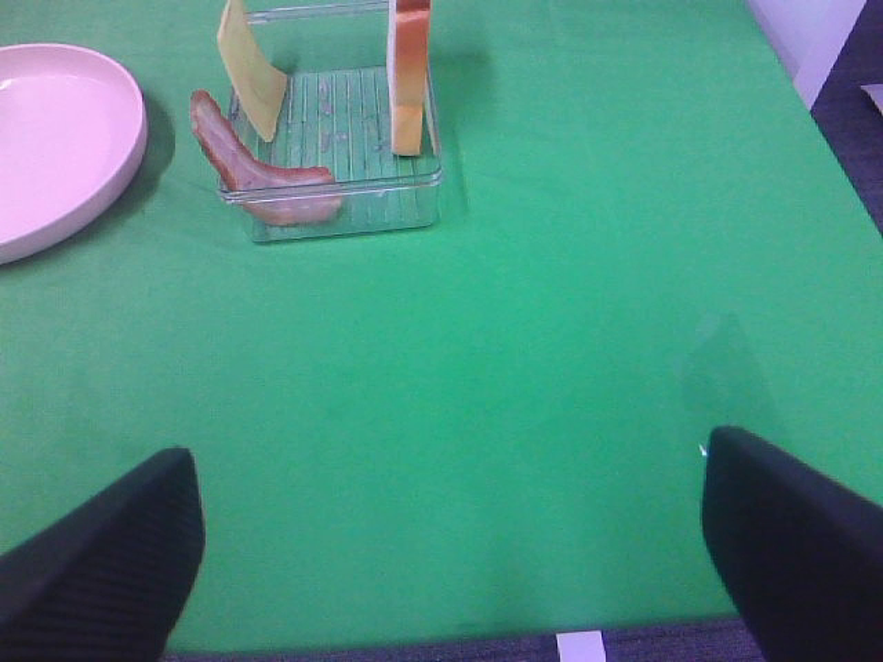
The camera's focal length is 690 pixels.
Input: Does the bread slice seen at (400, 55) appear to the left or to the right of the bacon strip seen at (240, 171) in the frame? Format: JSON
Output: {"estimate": "right"}
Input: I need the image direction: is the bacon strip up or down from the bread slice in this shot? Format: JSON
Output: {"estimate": "down"}
